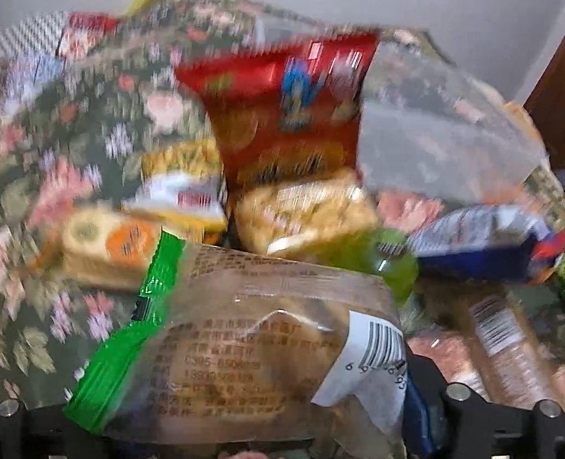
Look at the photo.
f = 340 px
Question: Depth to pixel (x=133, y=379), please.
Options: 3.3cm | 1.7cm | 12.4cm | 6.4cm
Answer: 6.4cm

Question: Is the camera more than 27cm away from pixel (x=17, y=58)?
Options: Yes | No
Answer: Yes

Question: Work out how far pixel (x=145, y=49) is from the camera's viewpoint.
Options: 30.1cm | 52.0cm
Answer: 30.1cm

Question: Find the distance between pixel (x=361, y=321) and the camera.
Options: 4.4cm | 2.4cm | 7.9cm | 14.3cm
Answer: 7.9cm

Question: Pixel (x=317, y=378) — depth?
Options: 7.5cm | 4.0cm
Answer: 7.5cm

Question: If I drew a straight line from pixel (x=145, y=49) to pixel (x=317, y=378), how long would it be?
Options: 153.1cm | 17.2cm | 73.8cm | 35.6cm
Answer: 35.6cm

